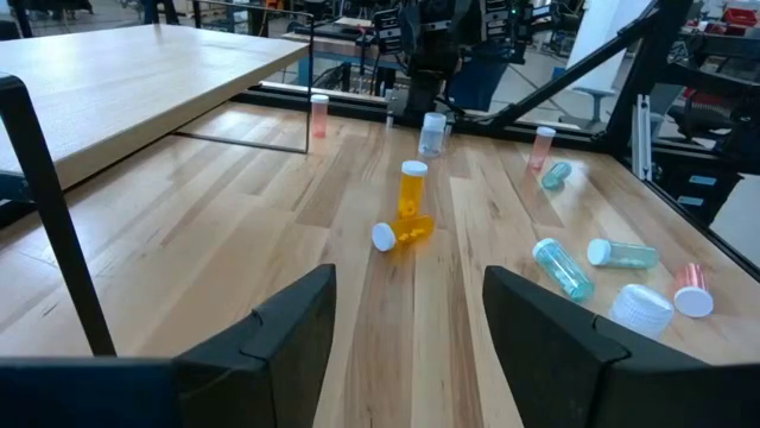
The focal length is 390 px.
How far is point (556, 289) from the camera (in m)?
0.355
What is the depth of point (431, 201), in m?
0.478
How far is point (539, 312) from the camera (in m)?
0.077
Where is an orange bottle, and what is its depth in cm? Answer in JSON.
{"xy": [405, 231], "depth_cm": 39.3}
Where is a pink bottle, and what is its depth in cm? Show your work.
Position in the image: (544, 132)
Opposite edges: (535, 170), (547, 128)
Span in pixels = √((547 - 535)² + (170 - 128)²) = 44 px
Actual span ≈ 6.7 cm
Depth = focal length × actual span / span in pixels = 390 × 6.7 / 44 = 59.4 cm
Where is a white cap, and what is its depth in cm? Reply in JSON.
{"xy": [692, 299], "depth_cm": 33.6}
